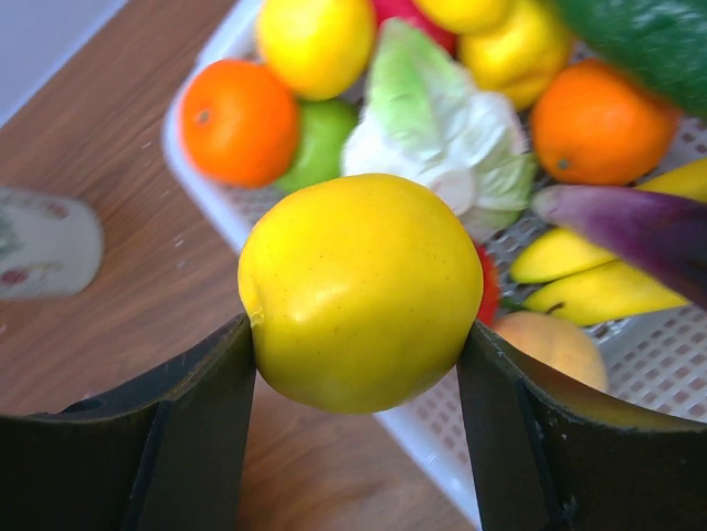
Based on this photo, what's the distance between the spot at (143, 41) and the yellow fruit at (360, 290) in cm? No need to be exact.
Roughly 45 cm
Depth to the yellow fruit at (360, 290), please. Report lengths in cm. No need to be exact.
Roughly 11 cm
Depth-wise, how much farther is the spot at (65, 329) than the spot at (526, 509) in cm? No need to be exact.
Roughly 37 cm
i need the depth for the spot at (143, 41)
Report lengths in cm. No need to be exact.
Roughly 42 cm
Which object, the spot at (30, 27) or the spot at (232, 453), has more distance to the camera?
The spot at (30, 27)
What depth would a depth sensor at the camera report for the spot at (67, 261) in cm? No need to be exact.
Roughly 41 cm
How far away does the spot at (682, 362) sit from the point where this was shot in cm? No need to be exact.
Roughly 23 cm
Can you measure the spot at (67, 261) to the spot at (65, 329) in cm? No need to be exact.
Roughly 9 cm
